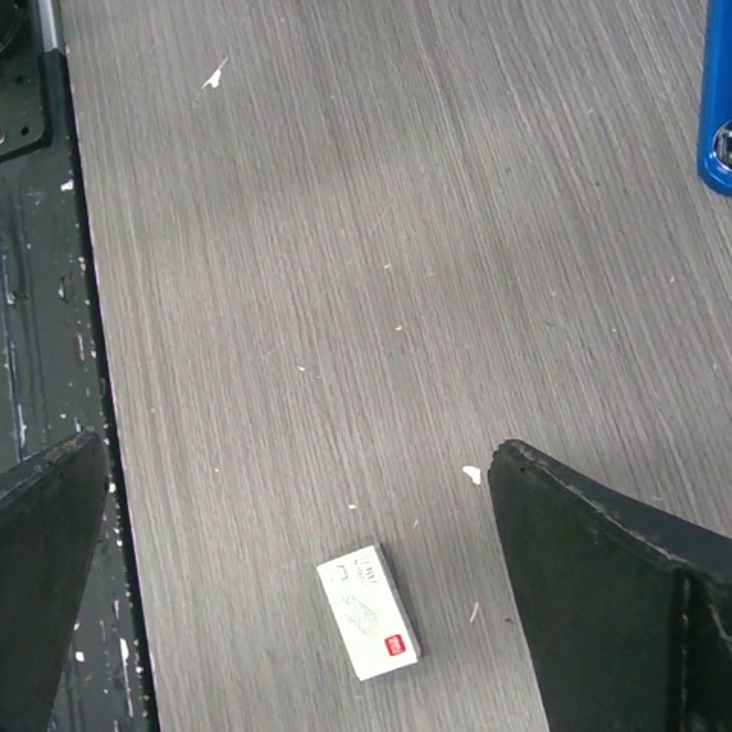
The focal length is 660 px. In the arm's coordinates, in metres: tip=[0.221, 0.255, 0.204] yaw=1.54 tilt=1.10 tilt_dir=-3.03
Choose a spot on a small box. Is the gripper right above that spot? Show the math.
Small box: pixel (356, 578)
Where the gripper would land: (401, 485)
Error right in the image ~ -0.021 m
Error up in the image ~ -0.045 m
Image right, in the arm's axes = (cos(yaw), sin(yaw)) = (cos(1.54), sin(1.54)) = (0.031, 1.000)
Image up, in the arm's axes = (-sin(yaw), cos(yaw)) = (-1.000, 0.031)
Move = error right * image right + error up * image up = -0.021 * (0.031, 1.000) + (-0.045) * (-1.000, 0.031) = (0.044, -0.022) m
Target = tip + move = (0.221, 0.255) + (0.044, -0.022) = (0.265, 0.233) m
Distance to move = sqrt(0.044**2 + (-0.022)**2) = 0.049 m
Lined up (within 0.02 m)? 0.049 >= 0.02, so no
